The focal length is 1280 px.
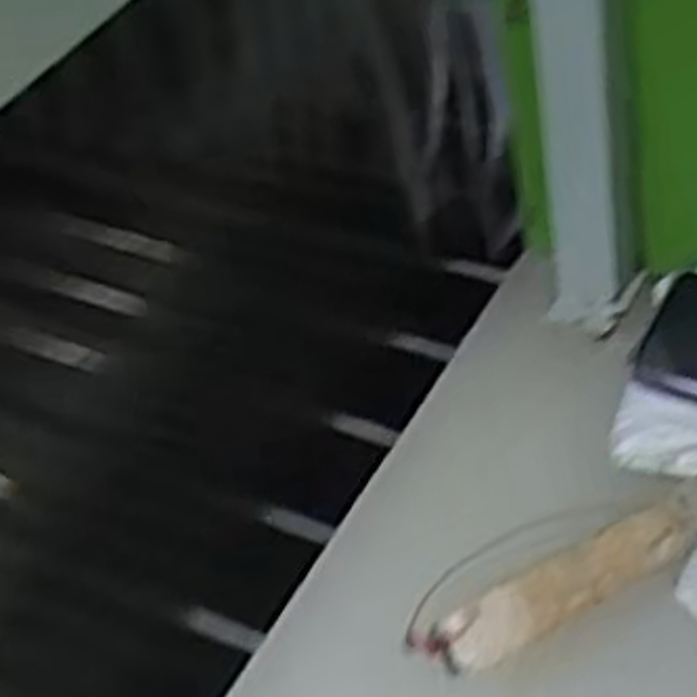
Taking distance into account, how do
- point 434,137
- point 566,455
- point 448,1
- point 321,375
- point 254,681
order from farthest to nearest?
point 321,375
point 434,137
point 448,1
point 566,455
point 254,681

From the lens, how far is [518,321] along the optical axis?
0.628 meters

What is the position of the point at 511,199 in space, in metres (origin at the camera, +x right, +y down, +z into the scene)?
(0.086, -0.079, 0.671)

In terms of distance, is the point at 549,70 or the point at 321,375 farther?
the point at 321,375

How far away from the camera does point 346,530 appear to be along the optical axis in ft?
1.815

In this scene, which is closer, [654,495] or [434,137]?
[654,495]

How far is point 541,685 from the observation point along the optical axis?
485 millimetres

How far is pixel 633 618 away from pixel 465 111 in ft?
1.015

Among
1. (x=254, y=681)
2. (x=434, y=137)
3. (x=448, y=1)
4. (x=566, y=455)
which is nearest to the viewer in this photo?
(x=254, y=681)

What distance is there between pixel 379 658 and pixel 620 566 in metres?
0.101

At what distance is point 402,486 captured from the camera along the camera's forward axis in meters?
0.559

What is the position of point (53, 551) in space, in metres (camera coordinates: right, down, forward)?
(-0.224, 0.155, 1.013)

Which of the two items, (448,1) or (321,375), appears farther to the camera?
(321,375)

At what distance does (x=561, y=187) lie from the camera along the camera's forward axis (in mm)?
590

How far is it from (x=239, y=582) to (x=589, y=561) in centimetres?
60.7

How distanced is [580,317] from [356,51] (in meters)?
0.186

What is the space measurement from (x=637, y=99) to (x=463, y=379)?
0.505ft

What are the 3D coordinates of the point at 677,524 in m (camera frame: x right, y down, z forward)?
(0.134, 0.072, 0.514)

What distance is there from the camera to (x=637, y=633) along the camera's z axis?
0.487 metres

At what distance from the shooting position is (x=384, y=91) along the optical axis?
2.381 feet

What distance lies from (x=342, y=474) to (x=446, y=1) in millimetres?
488

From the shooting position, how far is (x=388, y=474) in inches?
22.36

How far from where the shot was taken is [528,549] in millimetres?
520
